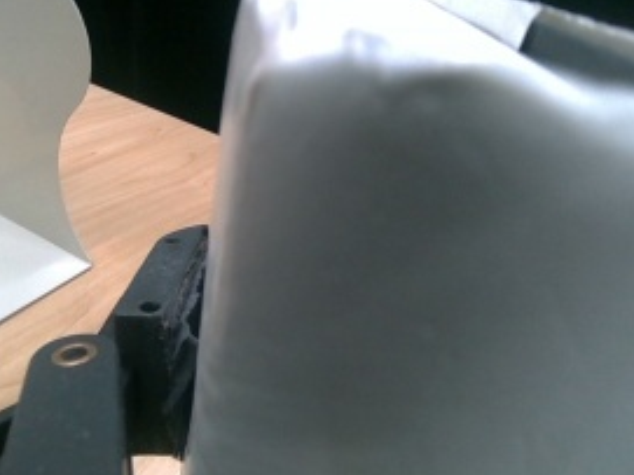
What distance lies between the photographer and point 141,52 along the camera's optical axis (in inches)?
58.92

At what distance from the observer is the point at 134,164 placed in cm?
45.1

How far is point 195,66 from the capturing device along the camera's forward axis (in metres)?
1.41

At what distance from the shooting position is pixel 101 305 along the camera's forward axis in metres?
0.30

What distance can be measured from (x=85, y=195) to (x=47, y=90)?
0.13m

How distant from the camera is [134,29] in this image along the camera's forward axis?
147.1cm

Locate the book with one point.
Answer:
(476, 272)

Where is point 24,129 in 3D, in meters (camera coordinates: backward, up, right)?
(-0.292, 0.065, -0.178)

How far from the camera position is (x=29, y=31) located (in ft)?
0.84

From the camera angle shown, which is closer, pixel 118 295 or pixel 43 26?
pixel 43 26

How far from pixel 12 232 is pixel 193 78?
1.20 meters

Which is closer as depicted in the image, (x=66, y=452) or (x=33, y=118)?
(x=66, y=452)

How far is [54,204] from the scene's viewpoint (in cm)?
30.9

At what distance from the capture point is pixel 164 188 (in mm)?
432

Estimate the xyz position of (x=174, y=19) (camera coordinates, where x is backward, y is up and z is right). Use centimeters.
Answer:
(-138.0, 60.7, -40.0)

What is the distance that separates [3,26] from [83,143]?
8.01 inches

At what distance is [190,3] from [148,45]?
8.79 inches

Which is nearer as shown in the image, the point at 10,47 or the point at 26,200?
the point at 10,47
